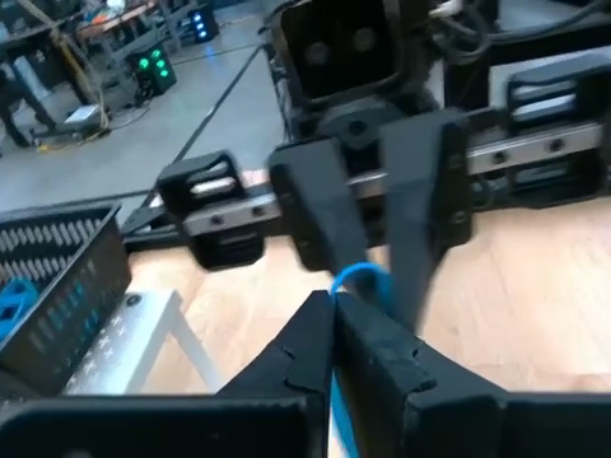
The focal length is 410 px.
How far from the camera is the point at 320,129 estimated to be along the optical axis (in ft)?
0.551

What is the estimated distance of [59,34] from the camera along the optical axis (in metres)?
3.618

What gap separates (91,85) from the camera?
4.005 metres

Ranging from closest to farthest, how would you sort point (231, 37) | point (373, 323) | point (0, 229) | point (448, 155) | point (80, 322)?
point (373, 323), point (448, 155), point (80, 322), point (0, 229), point (231, 37)

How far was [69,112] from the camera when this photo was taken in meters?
4.051

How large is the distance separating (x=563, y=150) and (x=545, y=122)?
0.042 feet

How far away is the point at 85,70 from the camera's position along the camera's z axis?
3968mm

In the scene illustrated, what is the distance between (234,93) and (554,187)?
12.522 ft

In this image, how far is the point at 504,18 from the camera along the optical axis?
0.738 meters

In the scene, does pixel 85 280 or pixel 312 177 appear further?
pixel 85 280

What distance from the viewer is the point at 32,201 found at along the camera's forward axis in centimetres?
284.4

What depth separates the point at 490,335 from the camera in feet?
1.083

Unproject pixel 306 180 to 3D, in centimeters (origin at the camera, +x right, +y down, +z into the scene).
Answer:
(0.0, -1.8, 14.8)

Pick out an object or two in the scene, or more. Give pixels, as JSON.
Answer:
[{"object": "blue band", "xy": [358, 283]}]

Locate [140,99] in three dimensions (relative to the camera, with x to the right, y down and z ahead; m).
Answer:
(-1.684, -1.319, 4.161)

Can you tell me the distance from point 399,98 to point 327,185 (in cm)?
5.4

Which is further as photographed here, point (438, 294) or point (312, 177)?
point (438, 294)

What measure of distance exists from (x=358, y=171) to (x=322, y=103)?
32 millimetres
